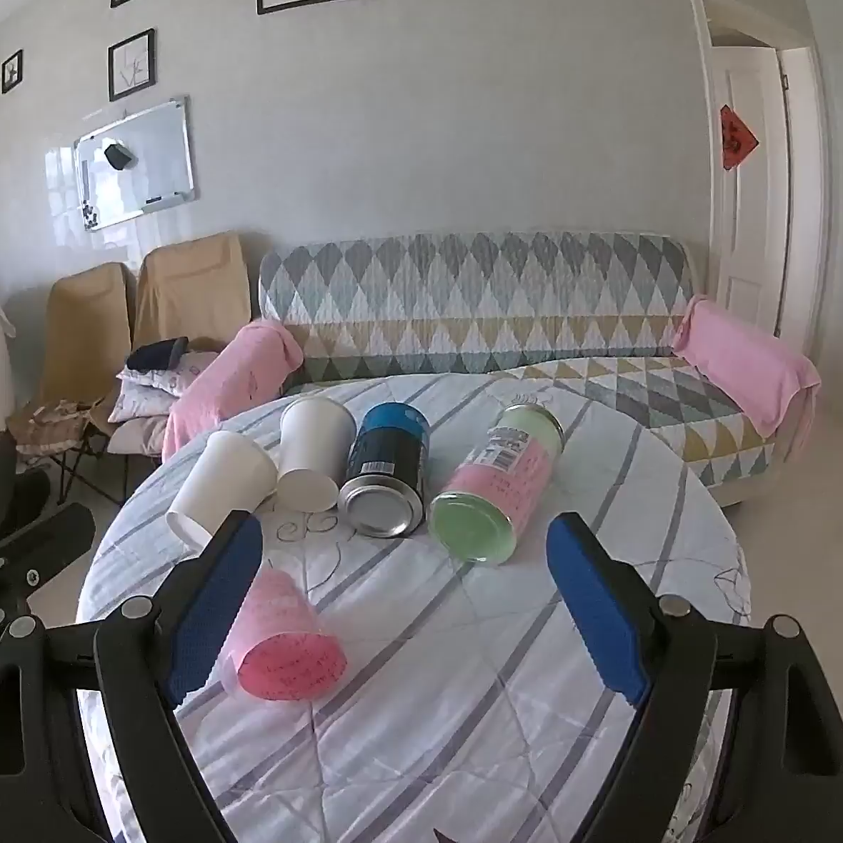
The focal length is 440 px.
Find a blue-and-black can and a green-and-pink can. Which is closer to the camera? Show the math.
Blue-and-black can: at (380, 496), depth: about 31.3 cm
Green-and-pink can: at (483, 509), depth: about 27.7 cm
Compare the depths: 27.7 < 31.3
Closer: green-and-pink can
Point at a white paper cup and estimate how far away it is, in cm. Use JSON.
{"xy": [233, 474], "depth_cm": 33.2}
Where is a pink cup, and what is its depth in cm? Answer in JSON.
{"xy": [276, 651], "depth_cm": 19.4}
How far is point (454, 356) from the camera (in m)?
1.445
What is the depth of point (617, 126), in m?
1.281
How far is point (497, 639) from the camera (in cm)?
24.0
